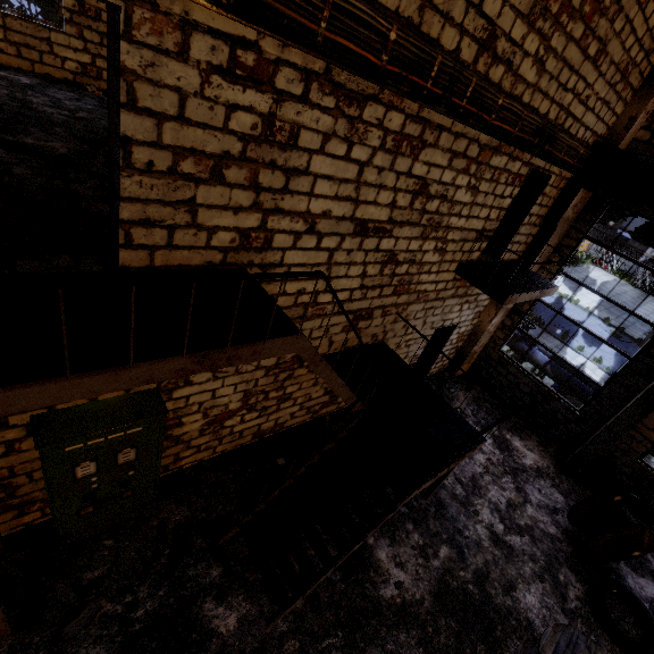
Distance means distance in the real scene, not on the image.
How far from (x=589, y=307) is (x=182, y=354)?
29620 mm

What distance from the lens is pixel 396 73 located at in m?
4.25

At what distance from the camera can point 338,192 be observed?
16.3 feet

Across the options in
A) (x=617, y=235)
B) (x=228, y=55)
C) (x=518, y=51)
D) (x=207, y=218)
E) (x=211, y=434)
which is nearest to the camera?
(x=228, y=55)

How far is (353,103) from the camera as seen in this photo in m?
4.27

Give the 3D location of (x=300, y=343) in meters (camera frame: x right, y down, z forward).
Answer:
(-0.30, 0.19, 4.10)

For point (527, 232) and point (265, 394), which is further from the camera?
point (527, 232)

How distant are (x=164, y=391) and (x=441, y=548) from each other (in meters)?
6.07

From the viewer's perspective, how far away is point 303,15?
3.34 m

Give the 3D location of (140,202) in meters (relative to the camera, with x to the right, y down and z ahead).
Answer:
(-1.81, -1.21, 3.61)

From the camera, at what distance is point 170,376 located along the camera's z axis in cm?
327

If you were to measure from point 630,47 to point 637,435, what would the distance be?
29.1 feet

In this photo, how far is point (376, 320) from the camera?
25.2ft

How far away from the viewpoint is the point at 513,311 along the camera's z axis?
11.3 meters

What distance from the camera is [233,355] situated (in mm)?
3586

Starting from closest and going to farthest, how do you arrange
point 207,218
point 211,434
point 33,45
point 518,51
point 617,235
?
1. point 207,218
2. point 518,51
3. point 211,434
4. point 33,45
5. point 617,235

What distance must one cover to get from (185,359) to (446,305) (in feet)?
24.7

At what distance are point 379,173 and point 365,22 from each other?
176 cm

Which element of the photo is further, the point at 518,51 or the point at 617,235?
the point at 617,235

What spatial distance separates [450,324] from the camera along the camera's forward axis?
10224 millimetres

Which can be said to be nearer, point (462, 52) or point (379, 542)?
point (462, 52)

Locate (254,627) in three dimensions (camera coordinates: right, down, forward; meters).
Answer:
(-1.05, 4.38, 5.28)

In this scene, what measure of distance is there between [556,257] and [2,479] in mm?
12583
